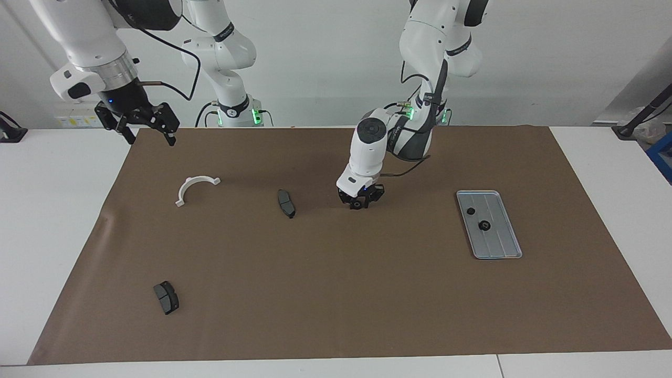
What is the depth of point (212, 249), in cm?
94.0
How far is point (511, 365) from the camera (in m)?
0.777
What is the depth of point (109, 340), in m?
0.792
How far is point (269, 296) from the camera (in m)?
0.861
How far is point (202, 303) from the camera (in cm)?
84.9
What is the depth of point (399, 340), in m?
0.805
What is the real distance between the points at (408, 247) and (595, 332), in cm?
50.9
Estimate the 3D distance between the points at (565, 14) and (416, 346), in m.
1.723
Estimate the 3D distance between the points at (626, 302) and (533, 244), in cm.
26.0
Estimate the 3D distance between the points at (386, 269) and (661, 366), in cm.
70.1
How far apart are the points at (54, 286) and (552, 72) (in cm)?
239.2
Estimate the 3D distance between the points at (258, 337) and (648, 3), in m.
2.232
